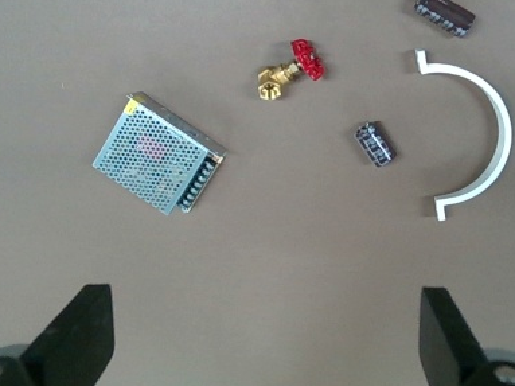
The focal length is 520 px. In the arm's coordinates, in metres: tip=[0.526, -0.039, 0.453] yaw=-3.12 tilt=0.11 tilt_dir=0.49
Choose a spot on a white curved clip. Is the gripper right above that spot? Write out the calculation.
White curved clip: pixel (426, 69)
Spot straight below the gripper: (328, 117)
Error right in the picture ≈ 0.108 m
Error up in the picture ≈ 0.056 m
Picture right, in the arm's axes = (cos(yaw), sin(yaw)) = (cos(-3.12), sin(-3.12)) = (-1.000, -0.022)
Picture up, in the arm's axes = (-sin(yaw), cos(yaw)) = (0.022, -1.000)
Move = error right × picture right + error up × picture up = 0.108 × (-1.000, -0.022) + 0.056 × (0.022, -1.000) = (-0.107, -0.058) m
New position = tip + move = (0.526, -0.039) + (-0.107, -0.058) = (0.419, -0.097) m
Distance to move = √((-0.107)² + (-0.058)²) = 0.122 m
Lined up (within 0.02 m)? 0.122 ≥ 0.02, so no
